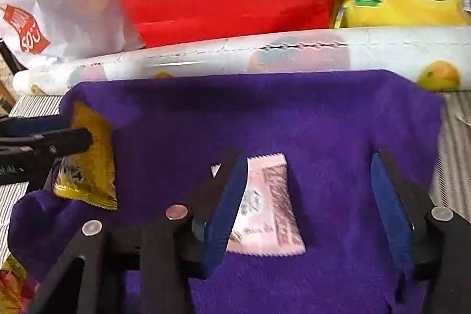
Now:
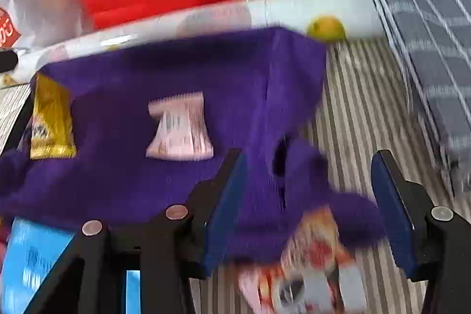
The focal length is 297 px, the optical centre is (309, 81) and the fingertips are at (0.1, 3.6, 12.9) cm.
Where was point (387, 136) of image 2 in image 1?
out of view
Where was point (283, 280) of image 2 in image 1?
out of view
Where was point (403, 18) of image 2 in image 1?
out of view
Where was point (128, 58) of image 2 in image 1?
[183, 92]
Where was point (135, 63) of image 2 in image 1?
[193, 99]
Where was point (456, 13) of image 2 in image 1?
out of view
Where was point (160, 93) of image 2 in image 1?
[226, 146]
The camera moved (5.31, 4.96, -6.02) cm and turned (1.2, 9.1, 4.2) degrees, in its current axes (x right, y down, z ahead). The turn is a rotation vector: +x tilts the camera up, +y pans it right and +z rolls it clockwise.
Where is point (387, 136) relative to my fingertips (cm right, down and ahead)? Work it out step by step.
In image 1: out of view, so can't triangulate
Depth by eye ≈ 24.1 cm
Right of the camera ≈ 6.6 cm
Down from the camera ≈ 4.6 cm
From the fingertips = (right, down, depth) - fingertips = (6.6, 4.6, 24.1) - (0.1, 3.6, 12.9) = (6.5, 1.0, 11.2) cm
Between the fingers? no
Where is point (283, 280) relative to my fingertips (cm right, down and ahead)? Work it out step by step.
In image 1: out of view, so can't triangulate
Depth by eye ≈ 11.5 cm
Right of the camera ≈ -1.2 cm
Down from the camera ≈ 9.3 cm
From the fingertips = (right, down, depth) - fingertips = (-1.2, 9.3, 11.5) - (0.1, 3.6, 12.9) = (-1.3, 5.7, -1.4) cm
Between the fingers? no
